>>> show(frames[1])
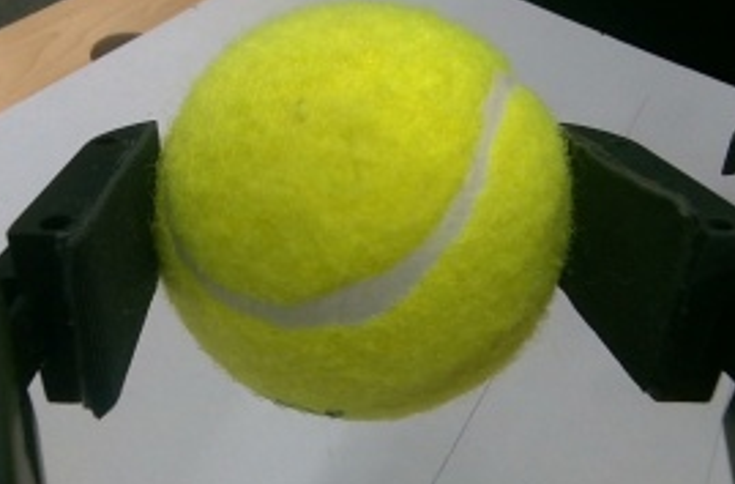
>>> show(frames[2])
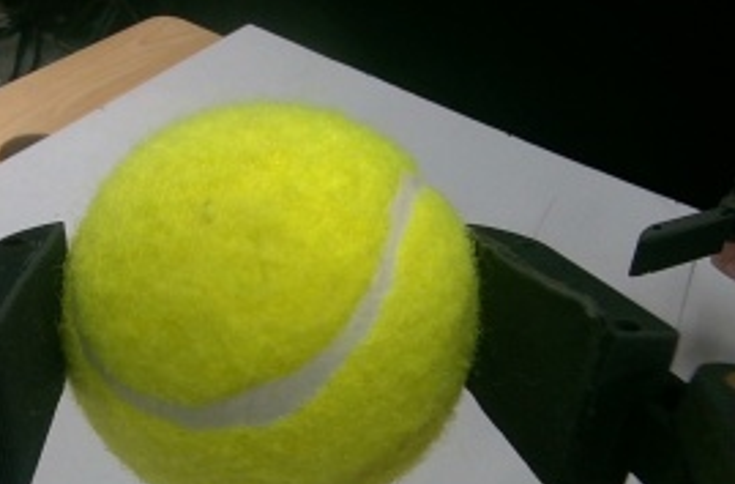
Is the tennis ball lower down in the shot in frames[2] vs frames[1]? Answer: yes
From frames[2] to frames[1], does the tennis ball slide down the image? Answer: no
